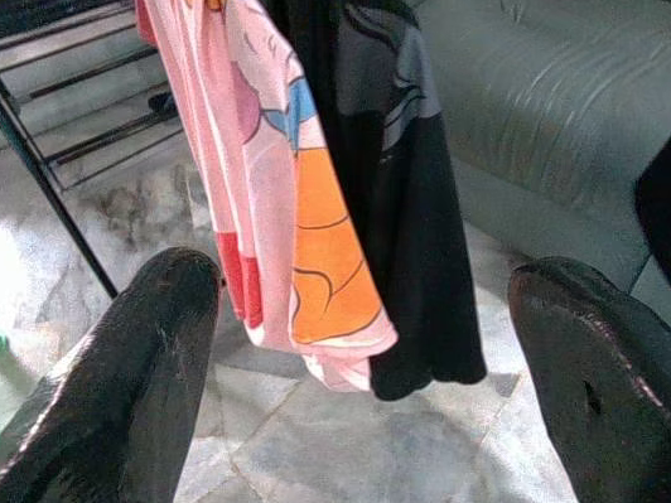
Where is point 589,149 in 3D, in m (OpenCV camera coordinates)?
(0.344, -0.138, 0.684)

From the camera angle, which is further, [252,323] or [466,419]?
[466,419]

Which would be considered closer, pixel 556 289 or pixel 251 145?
pixel 556 289

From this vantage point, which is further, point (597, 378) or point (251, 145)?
point (251, 145)

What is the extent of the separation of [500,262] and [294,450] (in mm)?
531

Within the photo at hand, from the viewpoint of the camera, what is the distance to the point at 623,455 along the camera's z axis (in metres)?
0.065

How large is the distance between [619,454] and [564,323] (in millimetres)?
21

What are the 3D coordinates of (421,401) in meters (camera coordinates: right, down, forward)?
(0.141, 0.245, 0.827)

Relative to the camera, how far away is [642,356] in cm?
6.5

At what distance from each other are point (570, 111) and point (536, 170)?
103mm

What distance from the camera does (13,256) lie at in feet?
3.928

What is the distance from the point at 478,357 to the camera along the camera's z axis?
53.6cm

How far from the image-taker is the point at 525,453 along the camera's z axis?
0.755m

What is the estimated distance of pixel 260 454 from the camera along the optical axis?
795 millimetres

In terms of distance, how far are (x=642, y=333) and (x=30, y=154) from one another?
871mm

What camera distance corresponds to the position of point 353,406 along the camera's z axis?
32.87 inches

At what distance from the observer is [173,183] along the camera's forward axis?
4.320 feet

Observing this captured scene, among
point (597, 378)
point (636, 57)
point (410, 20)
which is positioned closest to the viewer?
point (597, 378)

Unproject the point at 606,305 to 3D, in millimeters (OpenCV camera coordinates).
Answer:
(39, 8, 73)

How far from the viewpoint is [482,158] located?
0.837m

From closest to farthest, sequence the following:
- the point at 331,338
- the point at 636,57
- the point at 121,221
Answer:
the point at 331,338 → the point at 636,57 → the point at 121,221

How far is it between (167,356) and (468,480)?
77.2cm

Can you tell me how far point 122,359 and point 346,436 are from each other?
791mm
